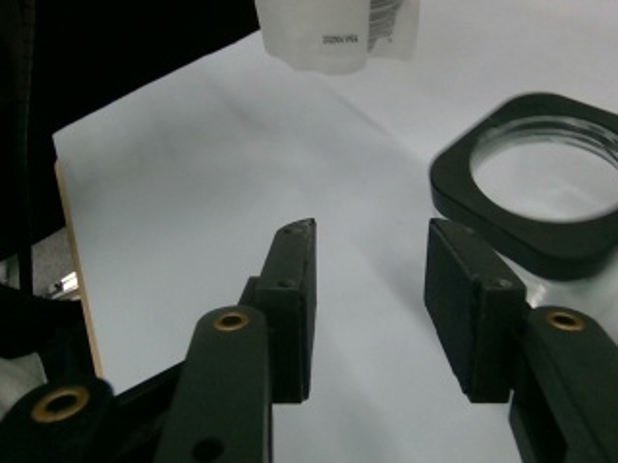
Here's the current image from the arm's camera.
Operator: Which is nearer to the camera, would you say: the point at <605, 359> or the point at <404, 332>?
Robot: the point at <605, 359>
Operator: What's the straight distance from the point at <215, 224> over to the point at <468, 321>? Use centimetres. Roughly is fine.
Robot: They're about 25cm apart.
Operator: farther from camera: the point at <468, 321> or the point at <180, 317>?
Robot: The point at <180, 317> is deeper.
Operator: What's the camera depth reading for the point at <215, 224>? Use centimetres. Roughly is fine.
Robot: Somewhere near 30cm.
